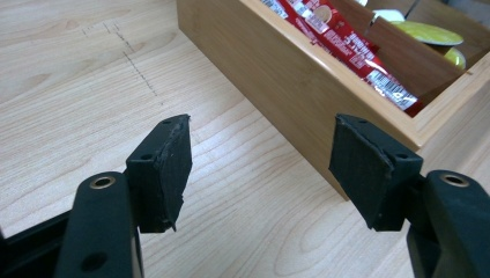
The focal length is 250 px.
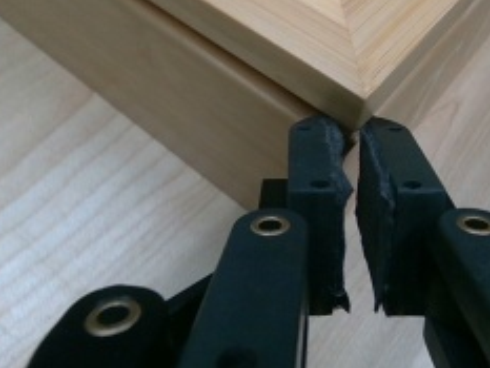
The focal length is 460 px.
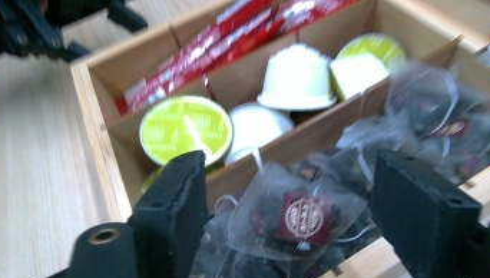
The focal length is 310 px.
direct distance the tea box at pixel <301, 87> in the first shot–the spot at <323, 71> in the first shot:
2.2 centimeters.
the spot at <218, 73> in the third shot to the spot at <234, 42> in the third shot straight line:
3.7 centimeters.
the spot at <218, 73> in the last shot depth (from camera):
20.2 centimeters.
